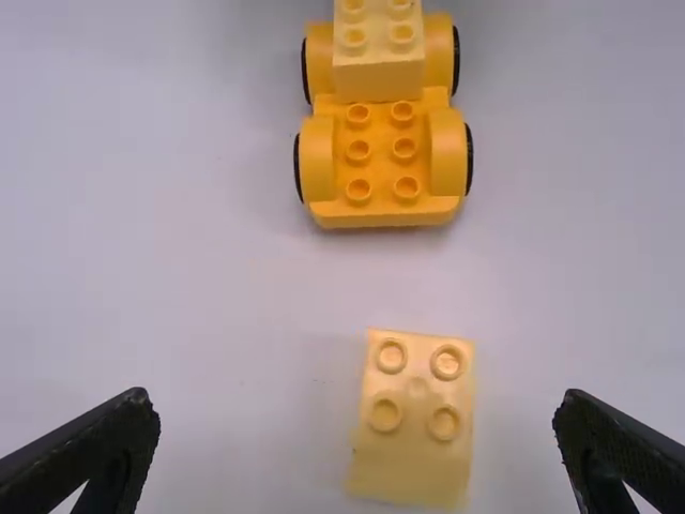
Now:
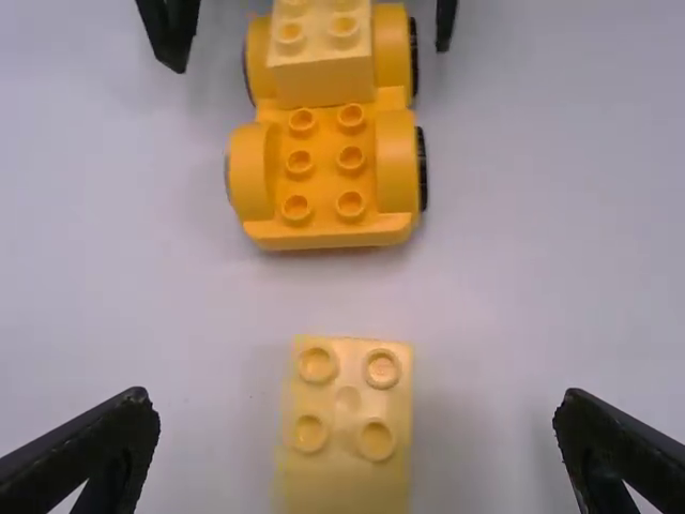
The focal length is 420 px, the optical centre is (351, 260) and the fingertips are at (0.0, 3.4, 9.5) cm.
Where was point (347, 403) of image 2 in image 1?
[418, 391]
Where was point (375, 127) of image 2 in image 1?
[428, 123]
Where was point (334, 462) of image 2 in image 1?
[407, 441]
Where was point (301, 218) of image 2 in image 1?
[363, 199]
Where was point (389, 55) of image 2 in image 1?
[436, 59]
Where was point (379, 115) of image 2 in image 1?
[431, 113]
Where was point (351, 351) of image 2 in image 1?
[421, 346]
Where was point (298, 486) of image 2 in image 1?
[374, 461]
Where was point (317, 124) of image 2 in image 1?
[371, 118]
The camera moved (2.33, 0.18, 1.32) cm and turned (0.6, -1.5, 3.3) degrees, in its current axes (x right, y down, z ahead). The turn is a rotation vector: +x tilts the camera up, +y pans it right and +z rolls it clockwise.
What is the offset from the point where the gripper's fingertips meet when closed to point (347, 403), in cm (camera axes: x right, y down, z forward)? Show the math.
Same point in image 1: (418, 391)
Lens distortion: small
Corrected for the turn = (418, 391) rotated by (-0.6, 1.5, -3.3) degrees = (437, 392)
Parallax in x = 437 − 347 = 90 px
Pixels from centre = 437 − 351 = 86 px
Depth = (focal length × move right − pixels from centre × move ahead) ÷ parallax = (420 × 2.33 − 86 × 1.32) ÷ 90 = (978.6 − 113.52) ÷ 90 = 865.08 ÷ 90 = 9.6 cm
Right of the camera = (x − centre x) × depth ÷ focal length = (347 − 351) × 9.6 ÷ 420 = -0.1 cm
Down from the camera = (y − centre y) × depth ÷ focal length = (403 − 260) × 9.6 ÷ 420 = 3.3 cm
Offset = (right, down, depth) − fingertips = (-0.1, 3.3, 9.6) − (0.0, 3.4, 9.5) = (-0.1, -0.1, 0.1) cm
Between the fingers? yes
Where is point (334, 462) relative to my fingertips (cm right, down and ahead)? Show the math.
Same point in image 1: (407, 441)
Lens distortion: small
Corrected for the turn = (407, 441) rotated by (-0.6, 1.5, -3.3) degrees = (429, 443)
Parallax in x = 429 − 334 = 95 px
Pixels from centre = 429 − 351 = 78 px
Depth = (focal length × move right − pixels from centre × move ahead) ÷ parallax = (420 × 2.33 − 78 × 1.32) ÷ 95 = (978.6 − 102.96) ÷ 95 = 875.64 ÷ 95 = 9.2 cm
Right of the camera = (x − centre x) × depth ÷ focal length = (334 − 351) × 9.2 ÷ 420 = -0.4 cm
Down from the camera = (y − centre y) × depth ÷ focal length = (462 − 260) × 9.2 ÷ 420 = 4.4 cm
Offset = (right, down, depth) − fingertips = (-0.4, 4.4, 9.2) − (0.0, 3.4, 9.5) = (-0.4, 1.0, -0.3) cm
Between the fingers? yes
